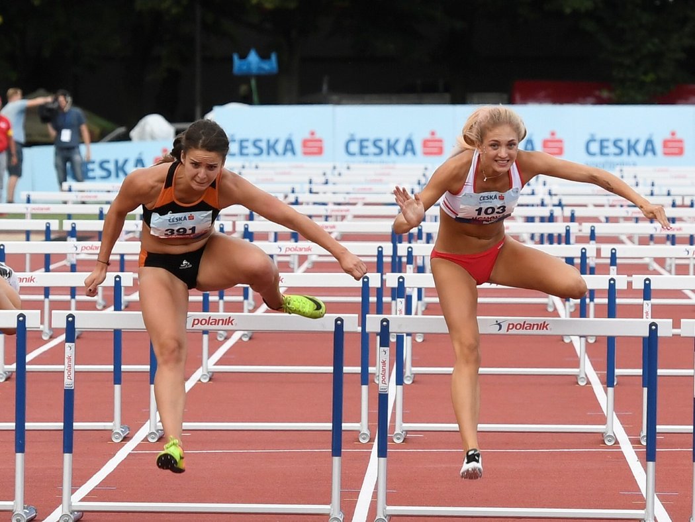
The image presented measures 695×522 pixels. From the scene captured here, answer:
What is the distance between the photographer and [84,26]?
73.6 metres

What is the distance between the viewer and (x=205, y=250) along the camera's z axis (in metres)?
12.0

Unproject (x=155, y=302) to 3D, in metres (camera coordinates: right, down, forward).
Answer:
(-0.84, 0.18, 11.27)

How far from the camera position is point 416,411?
53.9ft

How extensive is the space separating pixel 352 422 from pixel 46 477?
9.53ft

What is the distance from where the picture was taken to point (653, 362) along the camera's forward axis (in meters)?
11.0

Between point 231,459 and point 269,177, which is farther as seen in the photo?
point 269,177

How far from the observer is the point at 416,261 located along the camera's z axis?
915 inches

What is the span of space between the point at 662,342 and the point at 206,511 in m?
10.3

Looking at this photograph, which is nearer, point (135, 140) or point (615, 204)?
point (615, 204)

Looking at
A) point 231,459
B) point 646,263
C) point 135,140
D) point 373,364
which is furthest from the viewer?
point 135,140

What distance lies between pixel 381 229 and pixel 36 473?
7.42m

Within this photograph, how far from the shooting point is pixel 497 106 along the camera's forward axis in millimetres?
11508

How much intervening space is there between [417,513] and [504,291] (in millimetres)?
15578

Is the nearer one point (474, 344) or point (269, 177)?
point (474, 344)

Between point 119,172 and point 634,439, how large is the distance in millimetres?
30054

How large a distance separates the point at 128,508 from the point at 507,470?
270 centimetres

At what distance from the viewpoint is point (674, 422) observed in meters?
15.7

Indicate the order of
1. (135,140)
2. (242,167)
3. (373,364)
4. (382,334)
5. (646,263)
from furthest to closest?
(135,140) > (242,167) > (646,263) > (373,364) > (382,334)

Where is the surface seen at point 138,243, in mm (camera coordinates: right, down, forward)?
(-1456, -122, 17859)

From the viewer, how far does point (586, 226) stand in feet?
69.8

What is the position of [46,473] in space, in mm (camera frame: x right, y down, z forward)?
(-1583, 1114, 13453)

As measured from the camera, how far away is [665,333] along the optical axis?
11.2 metres
